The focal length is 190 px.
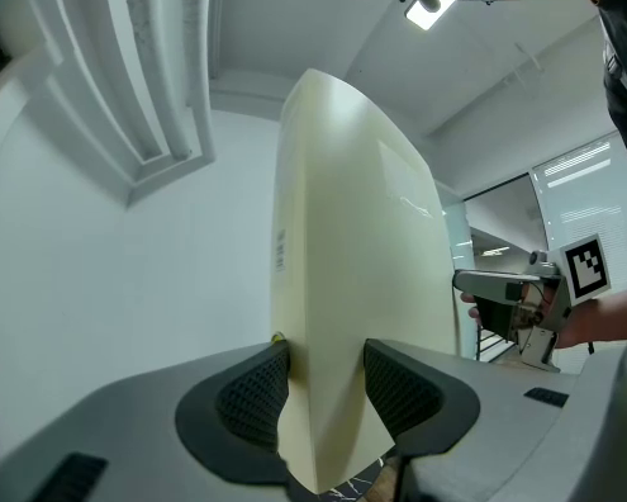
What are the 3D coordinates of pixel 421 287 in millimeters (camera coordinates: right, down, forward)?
(85, 29, 137)

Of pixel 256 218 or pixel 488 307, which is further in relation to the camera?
pixel 256 218

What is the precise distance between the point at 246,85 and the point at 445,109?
2630mm

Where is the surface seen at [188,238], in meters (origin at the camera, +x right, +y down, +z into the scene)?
(-0.840, -0.080, 1.166)

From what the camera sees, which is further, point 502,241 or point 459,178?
point 502,241

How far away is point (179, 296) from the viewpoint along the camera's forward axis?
3.537ft

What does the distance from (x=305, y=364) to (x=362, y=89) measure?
9.514 ft

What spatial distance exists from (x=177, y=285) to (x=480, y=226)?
392.9cm

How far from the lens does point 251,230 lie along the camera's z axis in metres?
1.306

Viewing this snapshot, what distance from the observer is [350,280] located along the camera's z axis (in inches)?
4.17

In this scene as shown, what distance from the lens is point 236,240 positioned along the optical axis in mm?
1262

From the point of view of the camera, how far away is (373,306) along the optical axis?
0.110 metres

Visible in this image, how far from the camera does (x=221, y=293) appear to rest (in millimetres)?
1164

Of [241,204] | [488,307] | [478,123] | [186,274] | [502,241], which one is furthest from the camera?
[502,241]

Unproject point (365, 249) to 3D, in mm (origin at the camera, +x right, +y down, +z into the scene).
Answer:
(32, -1, 114)

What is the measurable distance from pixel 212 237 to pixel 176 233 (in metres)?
0.250

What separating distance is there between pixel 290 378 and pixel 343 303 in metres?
0.051

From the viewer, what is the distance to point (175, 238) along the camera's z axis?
1.138m

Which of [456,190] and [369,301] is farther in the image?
[456,190]

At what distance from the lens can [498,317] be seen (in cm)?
18.3

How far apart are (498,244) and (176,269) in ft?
16.430

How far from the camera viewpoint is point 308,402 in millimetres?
82

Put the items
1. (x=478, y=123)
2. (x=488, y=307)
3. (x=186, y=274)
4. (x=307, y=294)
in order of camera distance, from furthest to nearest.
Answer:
(x=478, y=123) > (x=186, y=274) > (x=488, y=307) > (x=307, y=294)
